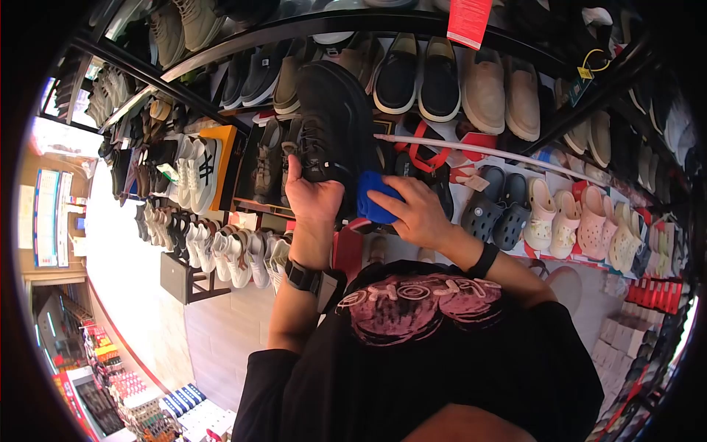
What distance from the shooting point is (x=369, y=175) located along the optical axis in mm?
343

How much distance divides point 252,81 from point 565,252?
116.4 cm

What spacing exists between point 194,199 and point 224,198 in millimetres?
128

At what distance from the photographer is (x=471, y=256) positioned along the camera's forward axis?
0.33 meters

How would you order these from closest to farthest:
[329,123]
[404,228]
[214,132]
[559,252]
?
[329,123] → [404,228] → [559,252] → [214,132]

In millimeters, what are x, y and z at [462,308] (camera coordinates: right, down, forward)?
(105, 87, 213)

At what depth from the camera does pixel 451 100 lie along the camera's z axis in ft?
1.40

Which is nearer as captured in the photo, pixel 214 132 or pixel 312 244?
pixel 312 244

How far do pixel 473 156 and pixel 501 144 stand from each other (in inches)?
5.29

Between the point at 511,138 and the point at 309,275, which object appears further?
the point at 511,138

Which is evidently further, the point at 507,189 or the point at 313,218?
the point at 507,189

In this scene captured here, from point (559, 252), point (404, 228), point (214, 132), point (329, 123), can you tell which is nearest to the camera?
point (329, 123)

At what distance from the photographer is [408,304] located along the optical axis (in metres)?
0.23

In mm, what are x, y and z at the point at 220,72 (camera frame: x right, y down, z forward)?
(-553, -599, 591)

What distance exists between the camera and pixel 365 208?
33.6cm

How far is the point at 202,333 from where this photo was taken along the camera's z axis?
4.827 ft

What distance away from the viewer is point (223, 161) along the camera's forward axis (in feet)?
2.21

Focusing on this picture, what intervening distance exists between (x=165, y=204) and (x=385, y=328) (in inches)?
61.49

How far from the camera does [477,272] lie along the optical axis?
325 mm

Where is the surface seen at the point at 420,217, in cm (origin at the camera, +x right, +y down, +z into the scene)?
(8.3, -1.4, 32.0)

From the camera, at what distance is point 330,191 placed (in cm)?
31.5

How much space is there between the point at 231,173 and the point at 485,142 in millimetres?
891

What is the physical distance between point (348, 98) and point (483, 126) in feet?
1.04
